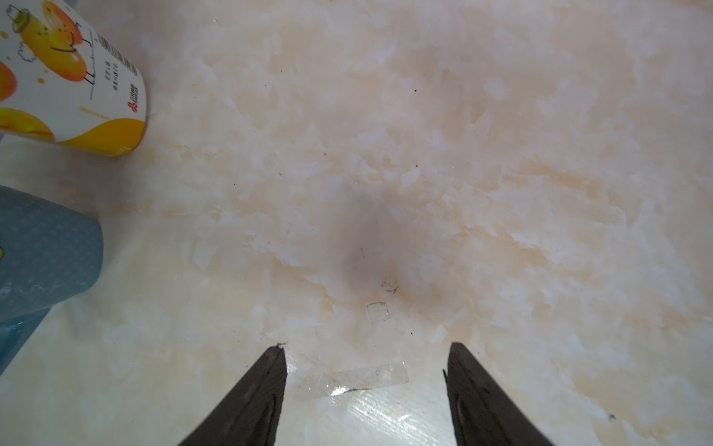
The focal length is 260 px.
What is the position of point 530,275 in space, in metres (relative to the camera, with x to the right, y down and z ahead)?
(0.105, 0.030, 0.154)

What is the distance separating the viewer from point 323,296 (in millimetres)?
161

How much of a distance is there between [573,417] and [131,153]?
0.315 metres

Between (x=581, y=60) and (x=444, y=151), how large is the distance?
0.107 metres

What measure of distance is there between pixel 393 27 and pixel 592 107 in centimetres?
13.9

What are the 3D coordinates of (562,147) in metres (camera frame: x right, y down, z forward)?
(0.131, -0.045, 0.160)

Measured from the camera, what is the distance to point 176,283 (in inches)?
6.58

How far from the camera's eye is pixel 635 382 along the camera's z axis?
0.145 meters

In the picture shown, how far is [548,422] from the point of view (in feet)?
0.479

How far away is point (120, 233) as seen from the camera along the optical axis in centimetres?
17.3

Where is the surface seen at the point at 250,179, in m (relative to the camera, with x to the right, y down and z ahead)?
(-0.070, -0.027, 0.170)

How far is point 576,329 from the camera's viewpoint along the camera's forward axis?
14.9cm

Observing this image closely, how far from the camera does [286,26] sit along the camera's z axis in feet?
0.588

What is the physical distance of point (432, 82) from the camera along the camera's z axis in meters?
0.169

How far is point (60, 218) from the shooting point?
14.6 cm

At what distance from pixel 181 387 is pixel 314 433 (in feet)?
0.279

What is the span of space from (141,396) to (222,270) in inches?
3.35

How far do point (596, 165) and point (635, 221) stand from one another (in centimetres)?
3.8

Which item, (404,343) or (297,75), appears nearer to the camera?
(404,343)

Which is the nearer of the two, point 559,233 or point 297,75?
point 559,233
